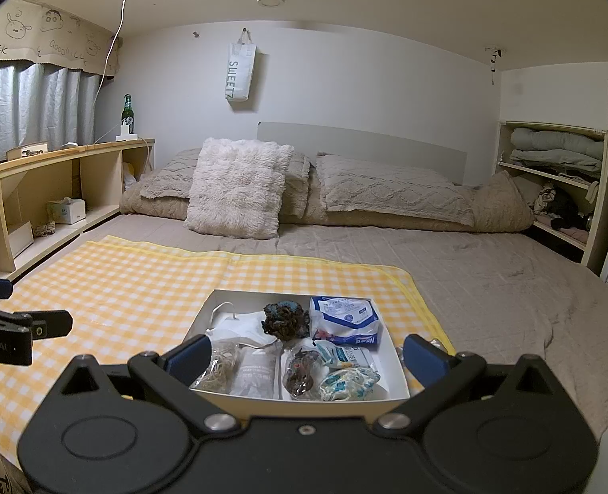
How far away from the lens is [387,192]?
1.184 m

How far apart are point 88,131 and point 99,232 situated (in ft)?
2.318

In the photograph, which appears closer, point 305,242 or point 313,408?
point 313,408

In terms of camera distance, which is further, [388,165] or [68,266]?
[388,165]

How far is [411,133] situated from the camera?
1.428 metres

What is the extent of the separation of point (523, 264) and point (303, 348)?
93.8 centimetres

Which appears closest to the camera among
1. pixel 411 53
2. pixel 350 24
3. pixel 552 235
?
pixel 552 235

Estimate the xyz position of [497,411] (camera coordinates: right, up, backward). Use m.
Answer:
(0.044, -0.037, -0.049)

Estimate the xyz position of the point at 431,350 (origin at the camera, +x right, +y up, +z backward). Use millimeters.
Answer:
(48, -39, -100)

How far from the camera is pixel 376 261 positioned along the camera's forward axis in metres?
0.881

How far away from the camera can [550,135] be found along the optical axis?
40.40 inches

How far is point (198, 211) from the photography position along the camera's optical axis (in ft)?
3.336

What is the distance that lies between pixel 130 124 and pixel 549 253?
2123mm

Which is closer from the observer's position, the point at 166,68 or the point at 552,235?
the point at 552,235

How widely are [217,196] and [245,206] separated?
0.114 meters

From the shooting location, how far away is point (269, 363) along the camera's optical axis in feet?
1.350

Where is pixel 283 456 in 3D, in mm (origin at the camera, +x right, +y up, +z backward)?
(-4, -38, -44)

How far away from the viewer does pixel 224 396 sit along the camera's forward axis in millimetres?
302

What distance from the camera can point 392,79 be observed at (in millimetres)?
1316

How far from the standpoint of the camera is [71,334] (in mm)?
406

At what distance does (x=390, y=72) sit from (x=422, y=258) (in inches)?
40.34

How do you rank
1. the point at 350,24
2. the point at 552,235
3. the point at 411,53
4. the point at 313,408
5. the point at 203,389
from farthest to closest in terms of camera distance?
1. the point at 411,53
2. the point at 350,24
3. the point at 552,235
4. the point at 203,389
5. the point at 313,408

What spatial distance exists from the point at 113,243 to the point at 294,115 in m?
1.020
